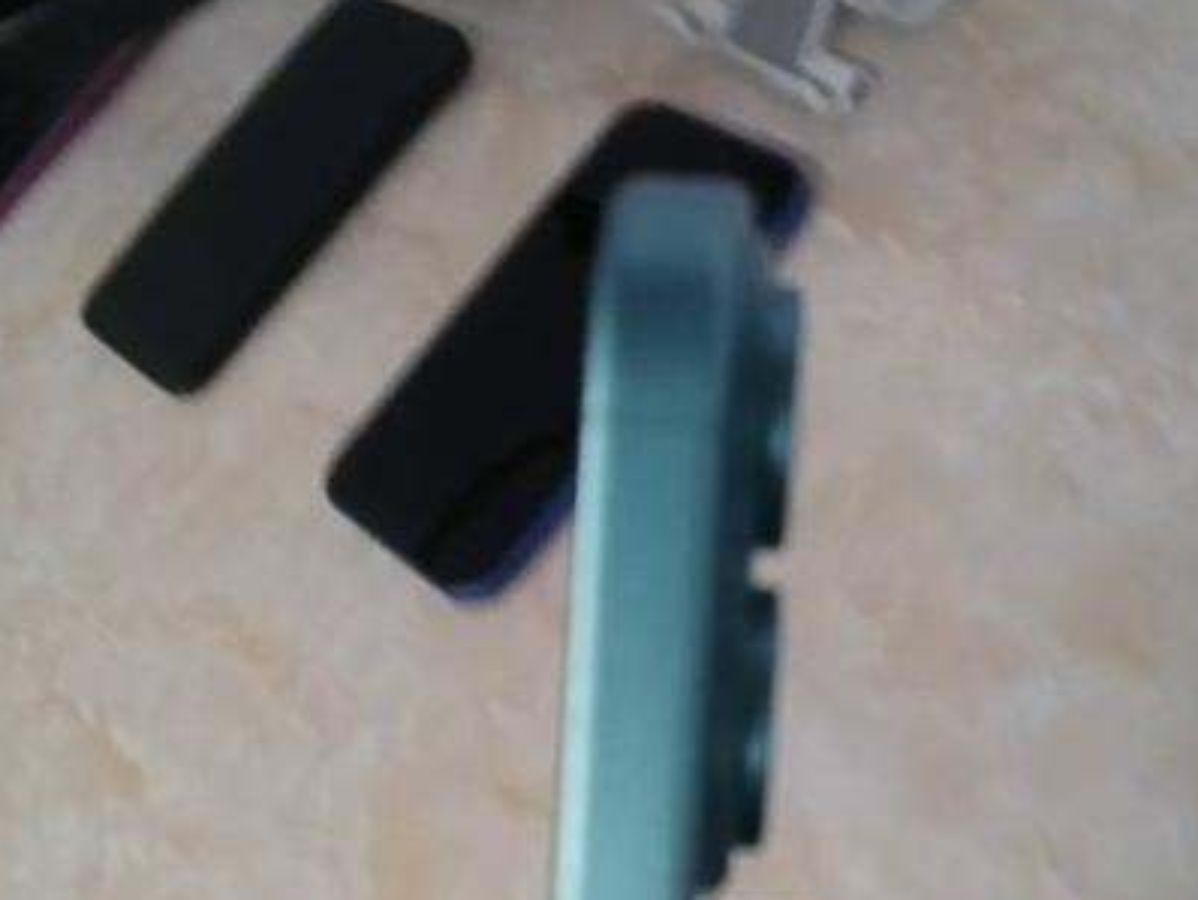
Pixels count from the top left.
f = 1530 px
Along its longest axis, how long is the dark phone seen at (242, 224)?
Best guess, 14.6 cm.
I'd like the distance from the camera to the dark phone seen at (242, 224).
It's 47.0 cm away.
